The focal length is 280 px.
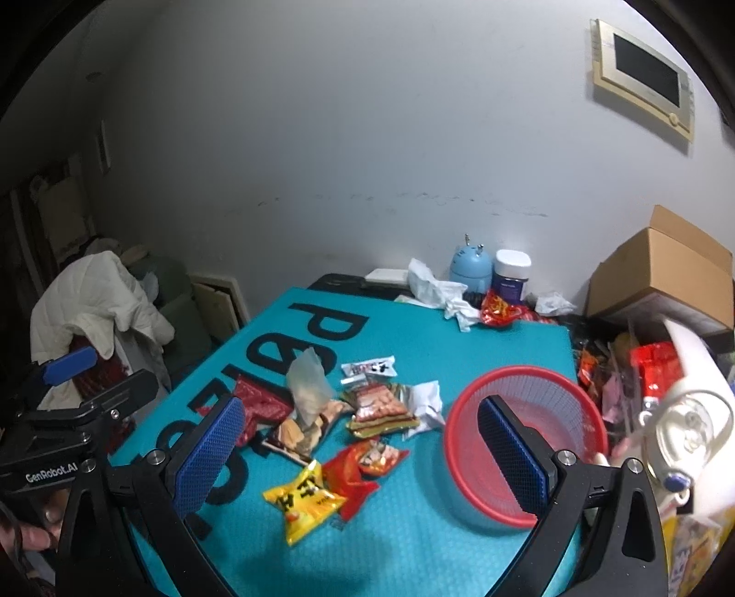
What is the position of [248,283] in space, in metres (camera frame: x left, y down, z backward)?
(0.397, -0.105, -0.928)

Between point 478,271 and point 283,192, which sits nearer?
point 478,271

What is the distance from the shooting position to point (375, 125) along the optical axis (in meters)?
0.471

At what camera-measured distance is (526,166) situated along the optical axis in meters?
0.389

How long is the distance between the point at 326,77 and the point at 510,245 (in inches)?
20.34

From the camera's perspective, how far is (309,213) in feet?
2.164

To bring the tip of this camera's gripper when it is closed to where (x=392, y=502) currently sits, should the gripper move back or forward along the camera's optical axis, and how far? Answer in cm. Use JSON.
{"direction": "forward", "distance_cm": 11.5}

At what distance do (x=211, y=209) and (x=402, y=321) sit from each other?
76.7 cm

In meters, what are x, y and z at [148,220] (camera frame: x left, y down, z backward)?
(1.119, -0.486, -1.108)

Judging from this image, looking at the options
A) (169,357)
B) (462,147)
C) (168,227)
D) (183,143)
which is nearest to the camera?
(462,147)

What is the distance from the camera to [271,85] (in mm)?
491

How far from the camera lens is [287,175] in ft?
2.049

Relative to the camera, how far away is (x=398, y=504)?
0.792 ft

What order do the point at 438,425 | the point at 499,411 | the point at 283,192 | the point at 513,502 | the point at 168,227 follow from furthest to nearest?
1. the point at 168,227
2. the point at 283,192
3. the point at 438,425
4. the point at 513,502
5. the point at 499,411

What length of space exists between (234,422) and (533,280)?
567mm

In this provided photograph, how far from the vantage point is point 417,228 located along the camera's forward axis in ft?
1.832

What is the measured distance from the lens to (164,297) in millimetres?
1018

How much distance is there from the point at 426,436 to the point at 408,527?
0.115 m

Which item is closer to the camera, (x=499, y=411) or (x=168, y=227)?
(x=499, y=411)

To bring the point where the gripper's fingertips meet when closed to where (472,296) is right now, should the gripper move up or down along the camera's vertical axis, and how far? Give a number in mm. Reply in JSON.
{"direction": "up", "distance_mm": 65}

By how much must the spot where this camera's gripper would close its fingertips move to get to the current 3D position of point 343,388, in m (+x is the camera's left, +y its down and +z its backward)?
(0.027, 0.068, -0.254)

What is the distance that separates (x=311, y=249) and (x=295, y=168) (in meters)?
0.215

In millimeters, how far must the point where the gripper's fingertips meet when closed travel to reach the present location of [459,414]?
169

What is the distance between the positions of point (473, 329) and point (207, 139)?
35.75 inches

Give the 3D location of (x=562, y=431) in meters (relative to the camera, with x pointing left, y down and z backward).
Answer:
(-0.234, 0.138, -0.248)

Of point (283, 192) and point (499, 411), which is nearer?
point (499, 411)

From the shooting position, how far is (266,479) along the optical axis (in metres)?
0.272
